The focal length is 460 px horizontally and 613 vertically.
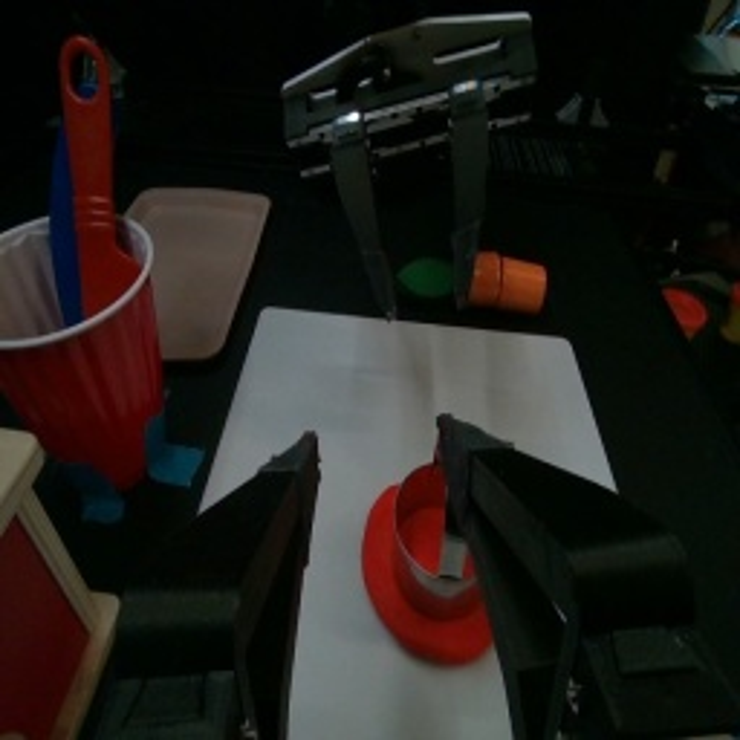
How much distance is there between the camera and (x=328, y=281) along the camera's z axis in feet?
1.384

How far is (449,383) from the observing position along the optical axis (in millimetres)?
355

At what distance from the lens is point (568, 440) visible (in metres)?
0.327

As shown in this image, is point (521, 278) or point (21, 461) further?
point (521, 278)

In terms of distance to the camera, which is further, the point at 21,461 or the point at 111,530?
the point at 111,530

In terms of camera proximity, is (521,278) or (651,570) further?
(521,278)

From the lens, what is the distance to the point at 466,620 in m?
0.245

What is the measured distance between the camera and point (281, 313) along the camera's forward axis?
0.394 metres

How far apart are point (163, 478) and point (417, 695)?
0.188 m

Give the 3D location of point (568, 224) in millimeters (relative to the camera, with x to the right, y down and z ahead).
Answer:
(216, -123, 495)

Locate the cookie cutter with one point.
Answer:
(429,568)

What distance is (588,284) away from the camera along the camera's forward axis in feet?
1.428

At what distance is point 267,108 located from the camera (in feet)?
2.073

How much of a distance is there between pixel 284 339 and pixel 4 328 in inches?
7.22

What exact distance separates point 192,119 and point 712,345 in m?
0.629

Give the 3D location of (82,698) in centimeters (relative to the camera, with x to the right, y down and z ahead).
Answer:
(-14.0, 11.8, 21.8)

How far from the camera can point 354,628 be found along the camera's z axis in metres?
0.249

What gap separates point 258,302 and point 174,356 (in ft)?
0.265
